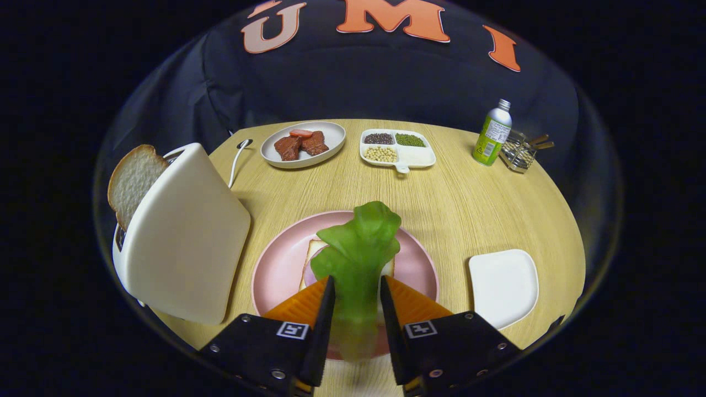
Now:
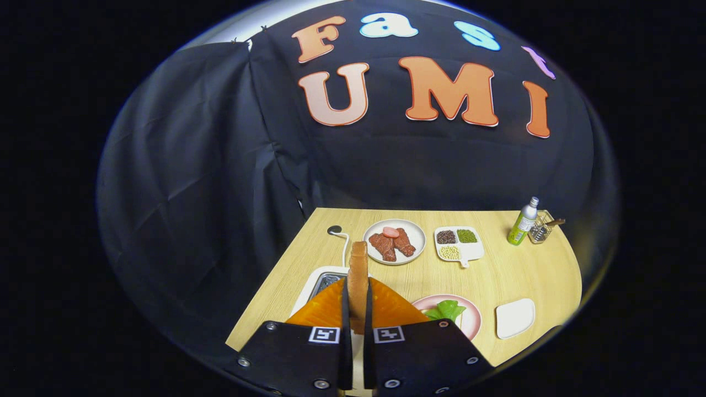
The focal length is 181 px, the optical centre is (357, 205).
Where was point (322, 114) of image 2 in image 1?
[255, 46]
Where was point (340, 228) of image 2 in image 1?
[251, 141]
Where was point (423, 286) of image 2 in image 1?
[329, 200]
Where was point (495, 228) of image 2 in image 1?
[453, 141]
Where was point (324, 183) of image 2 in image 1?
[257, 111]
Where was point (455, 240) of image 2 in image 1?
[392, 143]
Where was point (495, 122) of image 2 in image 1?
[446, 39]
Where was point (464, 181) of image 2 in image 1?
[411, 92]
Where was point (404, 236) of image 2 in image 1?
[318, 136]
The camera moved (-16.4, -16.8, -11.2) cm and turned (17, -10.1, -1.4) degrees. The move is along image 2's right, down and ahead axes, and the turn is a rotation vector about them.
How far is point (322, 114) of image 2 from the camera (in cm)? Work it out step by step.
Match in image 1: (255, 46)
Lens distortion: too large to triangulate
Estimated depth ≈ 68.6 cm
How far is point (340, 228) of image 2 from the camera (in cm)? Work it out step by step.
Match in image 1: (251, 141)
Lens distortion: too large to triangulate
Estimated depth ≈ 65.0 cm
